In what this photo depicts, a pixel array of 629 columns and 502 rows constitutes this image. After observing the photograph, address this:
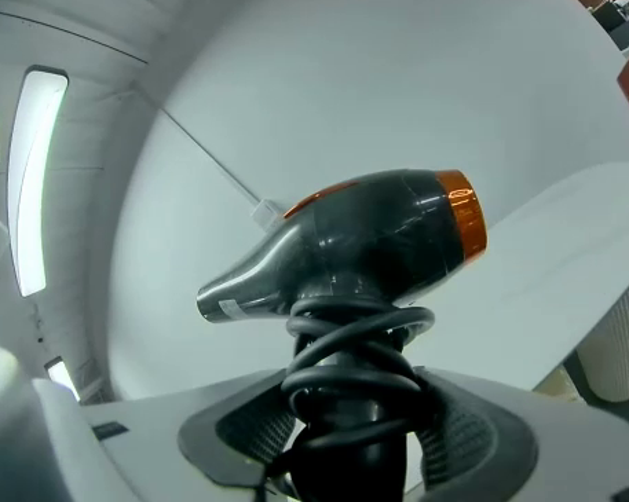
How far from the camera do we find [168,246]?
3.078 ft

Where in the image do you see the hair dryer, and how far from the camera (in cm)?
[355, 249], 10.3 cm

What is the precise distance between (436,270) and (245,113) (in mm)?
864

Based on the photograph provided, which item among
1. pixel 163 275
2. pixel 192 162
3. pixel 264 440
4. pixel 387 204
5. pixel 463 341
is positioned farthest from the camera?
pixel 163 275

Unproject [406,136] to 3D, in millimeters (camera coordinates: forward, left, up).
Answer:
(574, -278, 367)

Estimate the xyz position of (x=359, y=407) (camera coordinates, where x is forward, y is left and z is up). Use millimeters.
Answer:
(78, -19, -71)

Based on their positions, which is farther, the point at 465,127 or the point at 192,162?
the point at 192,162

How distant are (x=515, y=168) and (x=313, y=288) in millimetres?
809

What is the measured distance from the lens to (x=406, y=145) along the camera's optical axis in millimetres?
579

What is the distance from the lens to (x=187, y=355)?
1.095m

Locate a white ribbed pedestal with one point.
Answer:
(624, 333)

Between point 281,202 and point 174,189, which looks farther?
point 174,189

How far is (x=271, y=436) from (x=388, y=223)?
117 mm

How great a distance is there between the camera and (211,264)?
88.0 centimetres

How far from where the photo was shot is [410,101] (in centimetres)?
54.5

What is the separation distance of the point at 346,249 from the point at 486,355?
334 millimetres

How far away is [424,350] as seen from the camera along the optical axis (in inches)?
14.90

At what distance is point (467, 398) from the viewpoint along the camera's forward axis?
0.052 metres

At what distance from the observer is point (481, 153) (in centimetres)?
51.0
